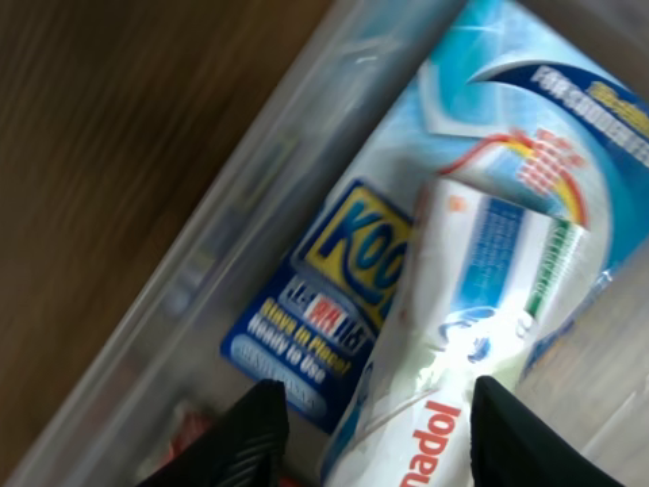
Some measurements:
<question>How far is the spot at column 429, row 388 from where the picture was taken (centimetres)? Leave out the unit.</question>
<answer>13.3</answer>
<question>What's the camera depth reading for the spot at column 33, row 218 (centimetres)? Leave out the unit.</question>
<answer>22.6</answer>
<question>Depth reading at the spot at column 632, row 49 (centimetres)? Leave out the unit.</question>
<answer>16.7</answer>
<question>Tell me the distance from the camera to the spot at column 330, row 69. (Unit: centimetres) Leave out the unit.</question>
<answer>19.1</answer>
